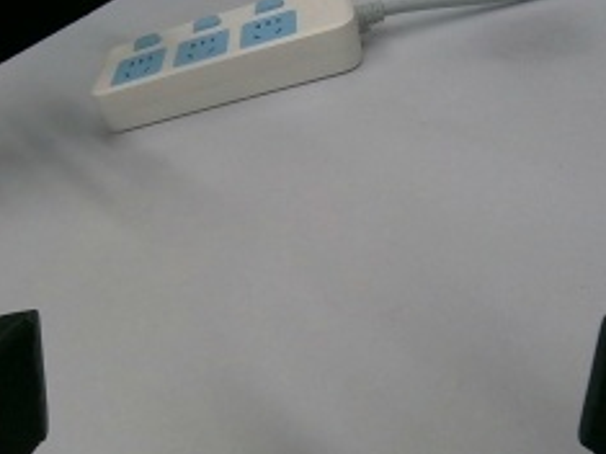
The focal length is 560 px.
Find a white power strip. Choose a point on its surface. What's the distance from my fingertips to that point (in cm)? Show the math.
Where the fingertips would meet: at (298, 318), depth: about 11.2 cm
White power strip: at (256, 47), depth: about 31.6 cm
Forward = object depth - fingertip depth = 31.6 - 11.2 = 20.4 cm
Right of the fingertips: about -0.8 cm
Down from the fingertips: about -14.1 cm
Total distance = sqrt(forward^2 + right^2 + down^2) = sqrt(20.4^2 + (-0.8)^2 + (-14.1)^2) = 24.8 cm
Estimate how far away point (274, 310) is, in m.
0.224
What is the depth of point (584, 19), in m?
0.287
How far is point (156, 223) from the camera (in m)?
0.286
